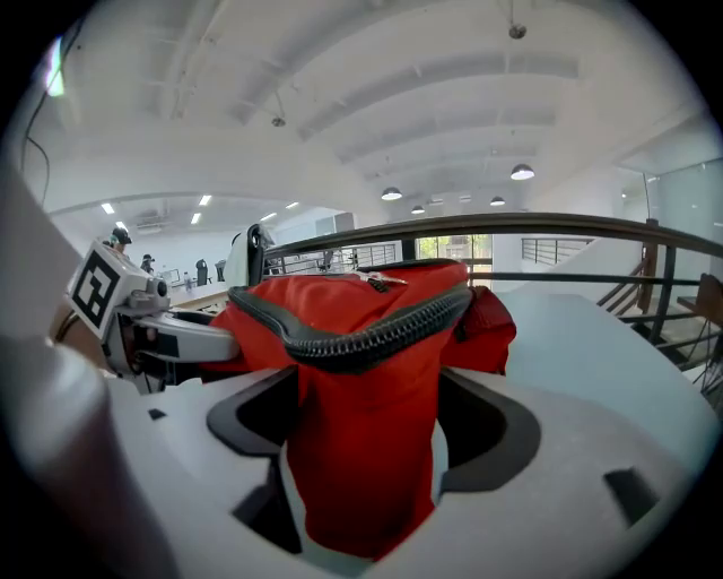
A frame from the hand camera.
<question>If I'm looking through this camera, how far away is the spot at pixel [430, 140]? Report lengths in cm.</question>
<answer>The depth is 343.7 cm.</answer>
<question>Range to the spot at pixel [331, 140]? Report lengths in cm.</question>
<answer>353.1 cm or so.</answer>
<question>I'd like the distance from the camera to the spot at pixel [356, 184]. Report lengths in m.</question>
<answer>Depth: 5.288 m.</answer>
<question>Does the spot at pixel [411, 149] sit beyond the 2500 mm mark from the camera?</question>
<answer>yes</answer>
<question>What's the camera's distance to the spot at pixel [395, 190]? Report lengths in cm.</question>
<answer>Maybe 391.9 cm.</answer>
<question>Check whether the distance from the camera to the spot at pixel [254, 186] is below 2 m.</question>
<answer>no</answer>
